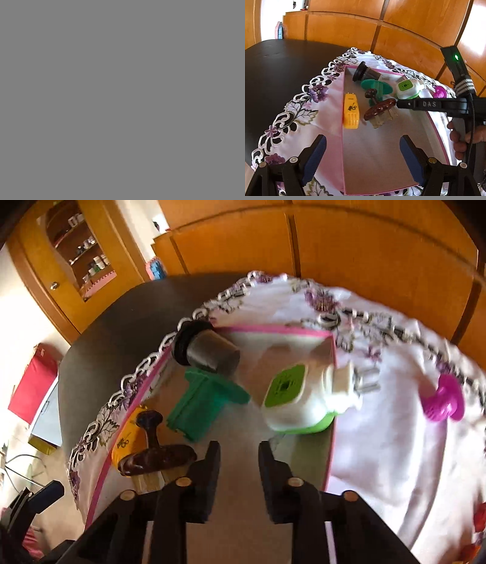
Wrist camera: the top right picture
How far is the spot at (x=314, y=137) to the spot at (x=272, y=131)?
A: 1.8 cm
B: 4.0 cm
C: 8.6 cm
C
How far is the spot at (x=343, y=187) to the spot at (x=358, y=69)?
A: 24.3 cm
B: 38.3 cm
A
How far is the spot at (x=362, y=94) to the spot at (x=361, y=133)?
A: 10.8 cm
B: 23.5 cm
A
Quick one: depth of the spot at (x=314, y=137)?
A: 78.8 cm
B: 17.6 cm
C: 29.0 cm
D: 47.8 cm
B
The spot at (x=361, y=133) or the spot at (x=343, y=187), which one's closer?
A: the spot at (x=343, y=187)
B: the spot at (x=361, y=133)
A
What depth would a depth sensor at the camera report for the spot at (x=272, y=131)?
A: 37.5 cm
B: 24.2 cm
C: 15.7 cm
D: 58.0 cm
C
